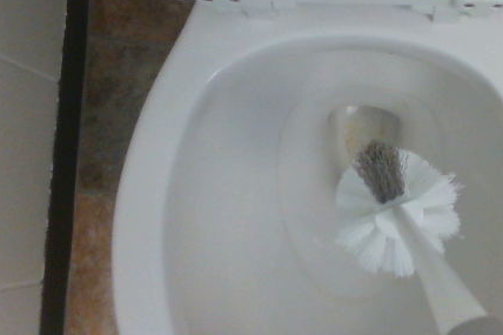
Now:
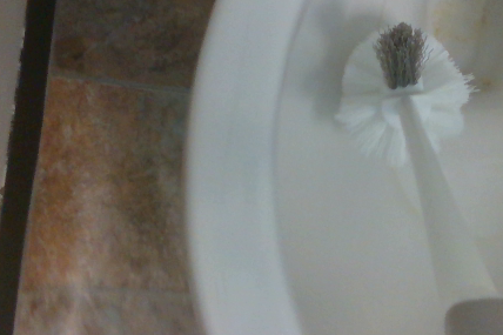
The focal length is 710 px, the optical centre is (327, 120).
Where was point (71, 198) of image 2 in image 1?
[97, 283]
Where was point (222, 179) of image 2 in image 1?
[130, 273]
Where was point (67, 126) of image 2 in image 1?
[92, 229]
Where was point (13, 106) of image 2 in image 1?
[48, 220]
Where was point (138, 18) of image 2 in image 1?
hidden
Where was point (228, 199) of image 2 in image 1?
[134, 285]
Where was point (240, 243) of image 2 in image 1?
[143, 312]
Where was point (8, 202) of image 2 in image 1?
[49, 290]
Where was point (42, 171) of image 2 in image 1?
[76, 264]
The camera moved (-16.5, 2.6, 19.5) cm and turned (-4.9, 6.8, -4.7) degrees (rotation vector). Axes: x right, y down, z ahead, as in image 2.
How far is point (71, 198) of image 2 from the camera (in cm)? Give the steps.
Same point in image 1: (97, 283)
Lens distortion: small
With the camera's turn undone = (97, 283) rotated by (4.9, -6.8, 4.7) degrees = (-7, 203)
Parallax in x = -7 - 71 = -78 px
Pixels from centre = -7 - 327 = -334 px
Depth = (focal length × move right - pixels from centre × move ahead) / parallax = (710 × (-16.5) - (-334) × 19.5) / (-78) = (-11715 - (-6513)) / (-78) = -5202 / (-78) = 66.7 cm
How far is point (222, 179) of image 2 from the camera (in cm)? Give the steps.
Same point in image 1: (130, 273)
Lens distortion: small
With the camera's turn undone = (130, 273) rotated by (4.9, -6.8, 4.7) degrees = (29, 195)
Parallax in x = 29 - 222 = -193 px
Pixels from centre = 29 - 327 = -298 px
Depth = (focal length × move right - pixels from centre × move ahead) / parallax = (710 × (-16.5) - (-298) × 19.5) / (-193) = (-11715 - (-5811)) / (-193) = -5904 / (-193) = 30.6 cm
